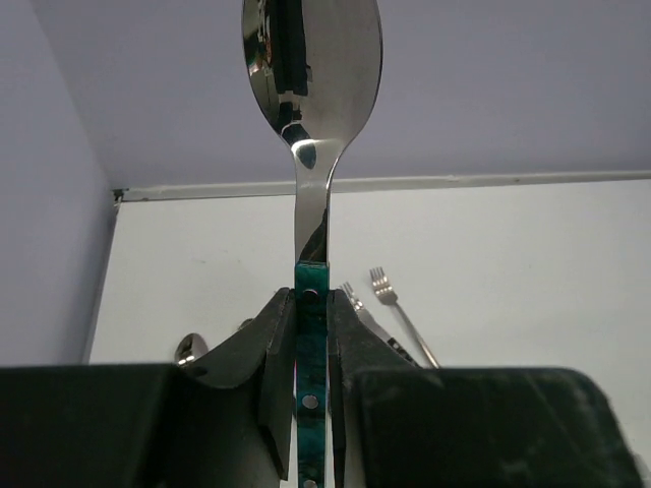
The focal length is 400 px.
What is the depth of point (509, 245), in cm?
66.7
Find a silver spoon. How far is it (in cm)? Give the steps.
Position in the image: (193, 346)
Opposite edges: (174, 359), (203, 339)
Apparent size = √((203 − 174)² + (359 − 339)²) = 35 px
Physical size ≈ 3.9 cm
Distance = focal length × physical size / apparent size = 400 × 3.9 / 35 = 44.6 cm
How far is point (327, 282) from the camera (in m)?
0.138
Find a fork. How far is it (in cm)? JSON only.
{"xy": [382, 289], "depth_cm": 57.9}
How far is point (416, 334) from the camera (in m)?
0.538
